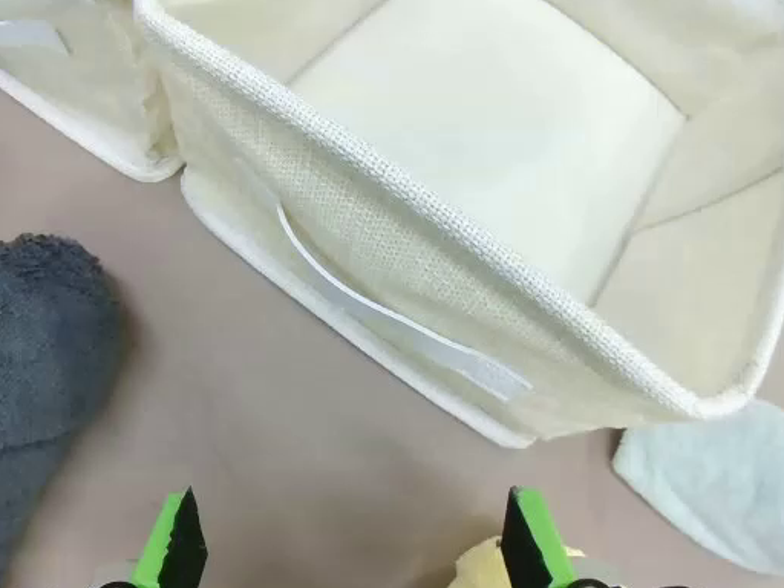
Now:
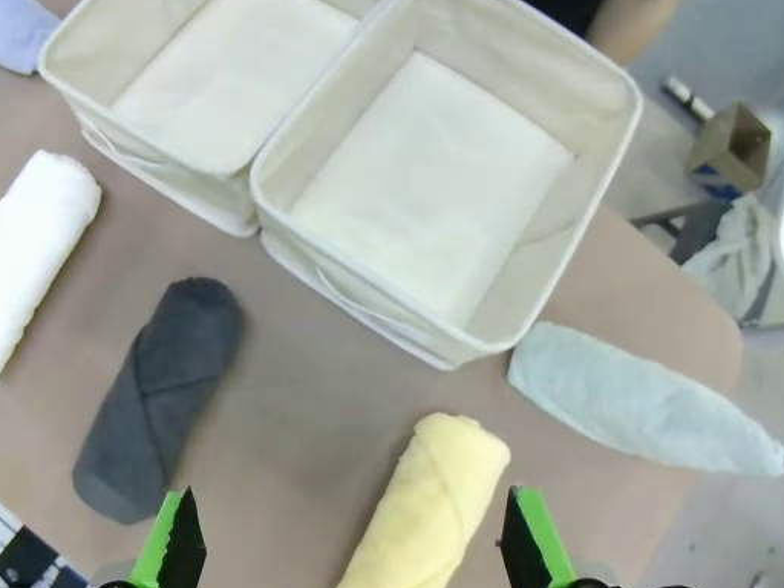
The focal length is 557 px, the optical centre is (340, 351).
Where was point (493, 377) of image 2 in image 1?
[591, 464]
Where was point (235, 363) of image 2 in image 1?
[112, 414]
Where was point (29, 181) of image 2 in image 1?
out of view
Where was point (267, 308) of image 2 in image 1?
[180, 313]
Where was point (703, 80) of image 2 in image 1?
hidden
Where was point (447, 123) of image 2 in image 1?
[507, 41]
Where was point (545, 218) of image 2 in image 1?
[677, 187]
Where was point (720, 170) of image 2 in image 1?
hidden
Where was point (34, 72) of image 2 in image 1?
out of view
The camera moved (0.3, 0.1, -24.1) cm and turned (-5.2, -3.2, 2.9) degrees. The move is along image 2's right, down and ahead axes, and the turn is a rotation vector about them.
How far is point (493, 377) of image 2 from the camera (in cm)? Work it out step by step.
In image 1: (591, 464)
Lens distortion: too large to triangulate
Depth ≈ 50.4 cm
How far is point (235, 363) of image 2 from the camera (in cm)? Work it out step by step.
In image 1: (112, 414)
Lens distortion: too large to triangulate
Depth ≈ 49.0 cm
